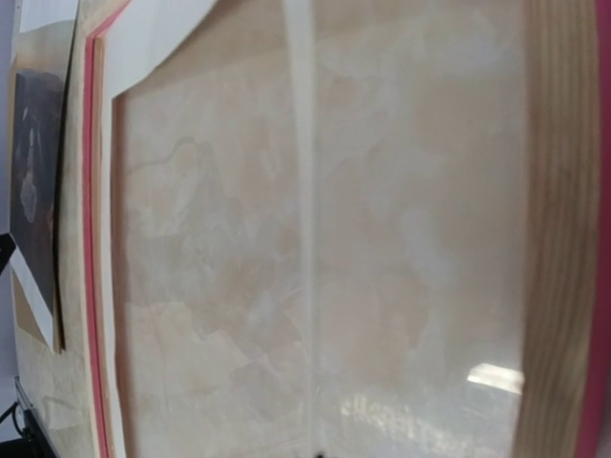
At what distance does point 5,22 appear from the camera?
2.376 ft

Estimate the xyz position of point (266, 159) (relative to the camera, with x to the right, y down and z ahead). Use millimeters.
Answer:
(-14, -28, 195)

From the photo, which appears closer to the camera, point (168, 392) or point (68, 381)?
point (168, 392)

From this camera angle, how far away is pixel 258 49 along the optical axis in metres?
0.20

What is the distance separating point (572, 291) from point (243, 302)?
0.458ft

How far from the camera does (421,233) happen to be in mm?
141

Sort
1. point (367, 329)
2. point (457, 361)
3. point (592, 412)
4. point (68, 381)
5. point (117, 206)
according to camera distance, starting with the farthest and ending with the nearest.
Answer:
point (68, 381) > point (117, 206) > point (367, 329) > point (457, 361) > point (592, 412)

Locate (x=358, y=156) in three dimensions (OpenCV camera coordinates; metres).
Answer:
(0.019, -0.024, 0.158)

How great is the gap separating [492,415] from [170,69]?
0.23 m

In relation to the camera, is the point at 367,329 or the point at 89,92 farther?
the point at 89,92

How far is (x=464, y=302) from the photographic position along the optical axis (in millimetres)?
131

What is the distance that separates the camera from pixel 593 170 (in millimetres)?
101

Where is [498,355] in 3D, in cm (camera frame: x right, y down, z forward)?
(5.3, 3.4, 12.3)

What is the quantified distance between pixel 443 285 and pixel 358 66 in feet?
0.25

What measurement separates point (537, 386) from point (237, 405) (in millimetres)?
147

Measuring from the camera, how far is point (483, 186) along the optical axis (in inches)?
4.92

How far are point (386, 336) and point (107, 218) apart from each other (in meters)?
0.25

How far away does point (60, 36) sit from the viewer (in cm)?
43.4

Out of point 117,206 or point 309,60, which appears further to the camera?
point 117,206

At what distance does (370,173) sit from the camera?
155 millimetres

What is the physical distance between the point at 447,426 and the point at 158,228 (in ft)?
0.64

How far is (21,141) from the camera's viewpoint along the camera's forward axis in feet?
1.94

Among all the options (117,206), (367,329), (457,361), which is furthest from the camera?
(117,206)
